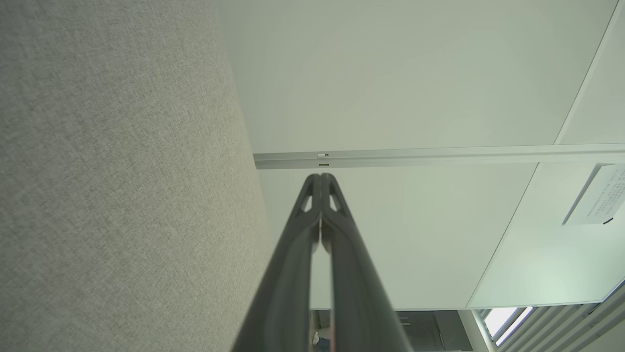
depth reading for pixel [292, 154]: 31.1 inches
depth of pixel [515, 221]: 32.9 inches
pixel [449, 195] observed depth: 31.5 inches
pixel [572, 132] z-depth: 25.8 inches
